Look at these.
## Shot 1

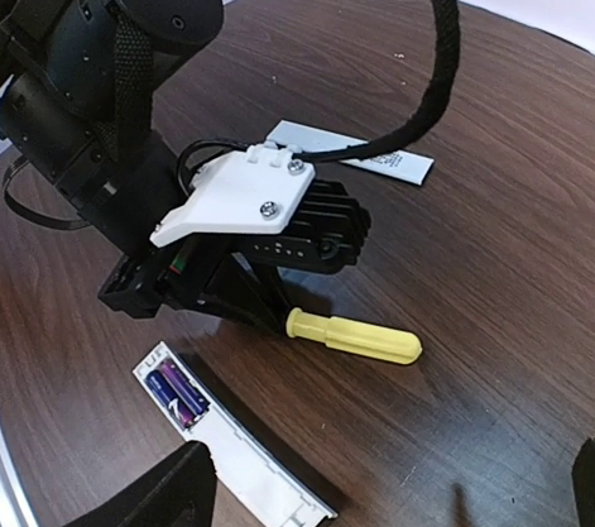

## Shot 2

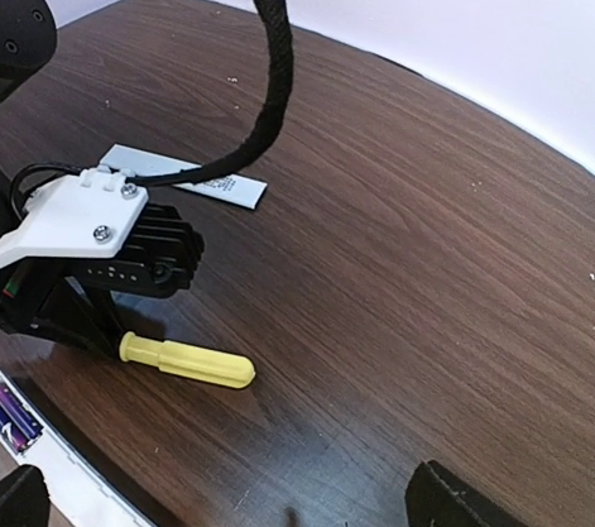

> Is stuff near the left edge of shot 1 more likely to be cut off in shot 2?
Yes.
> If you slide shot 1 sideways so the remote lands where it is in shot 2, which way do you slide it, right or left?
Left.
